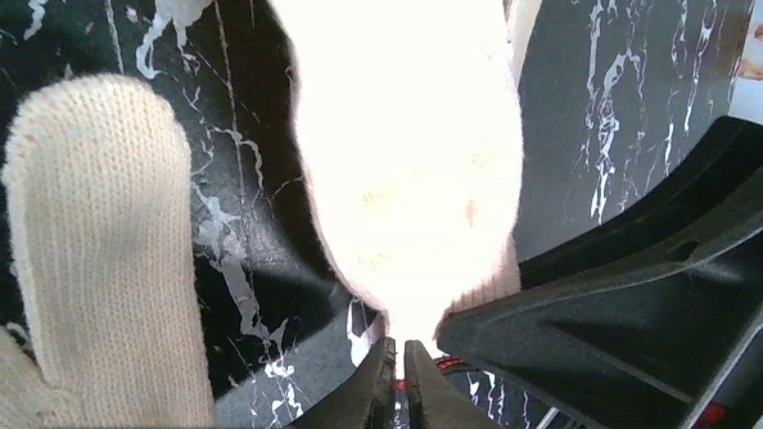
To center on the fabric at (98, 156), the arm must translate left.
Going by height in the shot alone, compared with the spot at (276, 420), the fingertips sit higher.
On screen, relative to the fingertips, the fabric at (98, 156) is higher.
